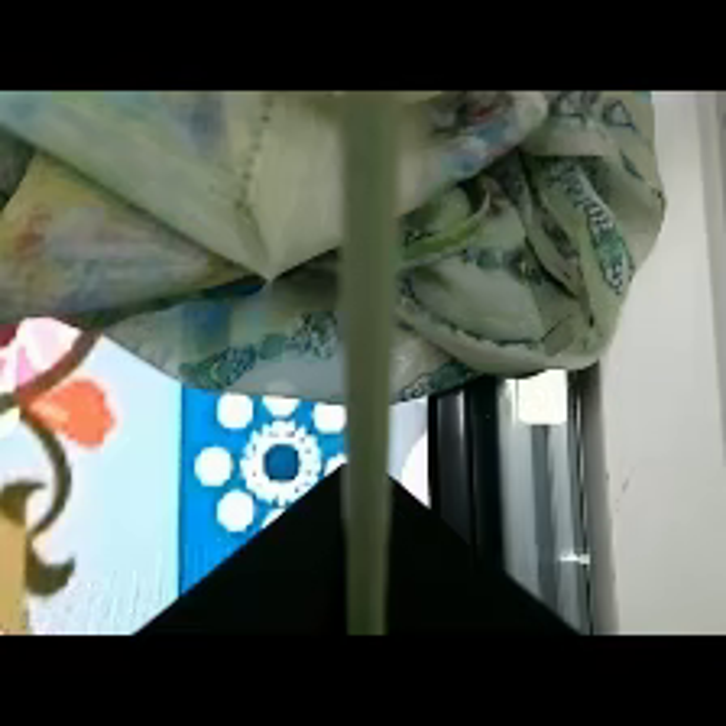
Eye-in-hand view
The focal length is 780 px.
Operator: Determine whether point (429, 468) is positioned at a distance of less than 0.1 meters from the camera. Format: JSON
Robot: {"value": false}
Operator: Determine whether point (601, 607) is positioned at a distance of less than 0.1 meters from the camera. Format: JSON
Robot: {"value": false}
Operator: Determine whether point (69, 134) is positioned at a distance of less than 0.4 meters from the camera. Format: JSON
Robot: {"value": true}
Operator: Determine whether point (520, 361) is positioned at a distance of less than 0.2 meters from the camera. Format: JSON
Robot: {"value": false}
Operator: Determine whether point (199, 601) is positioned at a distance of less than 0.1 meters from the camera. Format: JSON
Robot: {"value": true}
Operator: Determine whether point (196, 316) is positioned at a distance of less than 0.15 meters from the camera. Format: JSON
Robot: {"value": false}
